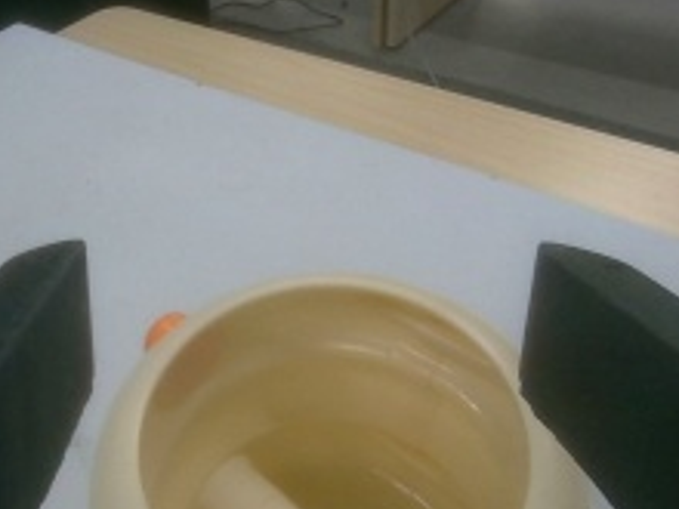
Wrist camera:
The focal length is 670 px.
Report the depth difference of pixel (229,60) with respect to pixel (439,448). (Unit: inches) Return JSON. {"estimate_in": 11.7}
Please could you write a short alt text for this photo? A gripper's view of an open cream container on a pale table.
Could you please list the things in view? Cream container, orange object, table, dark gripper fingers
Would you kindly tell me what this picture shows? A round, cream-coloured container sits on a pale tabletop with a wood-toned edge, between two dark gripper fingers, with a small orange object showing beside its rim.
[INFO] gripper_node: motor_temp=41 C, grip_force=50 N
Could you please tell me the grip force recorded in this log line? The recorded grip force is 50 N.
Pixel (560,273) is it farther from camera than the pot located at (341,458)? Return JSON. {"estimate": false}
